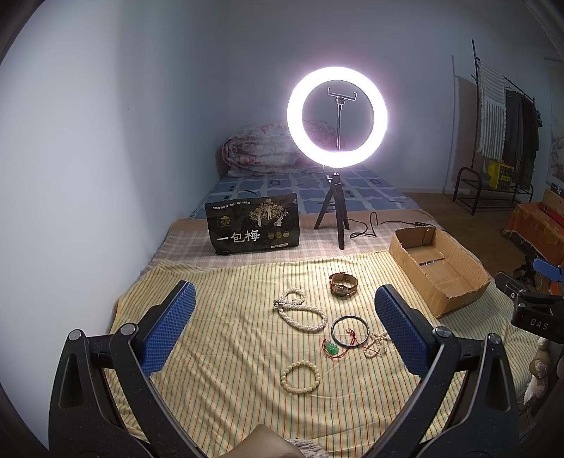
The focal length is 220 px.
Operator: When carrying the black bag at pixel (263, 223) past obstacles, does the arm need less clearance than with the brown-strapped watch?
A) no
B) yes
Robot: A) no
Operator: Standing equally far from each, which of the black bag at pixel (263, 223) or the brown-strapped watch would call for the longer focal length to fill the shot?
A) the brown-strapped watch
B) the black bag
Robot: A) the brown-strapped watch
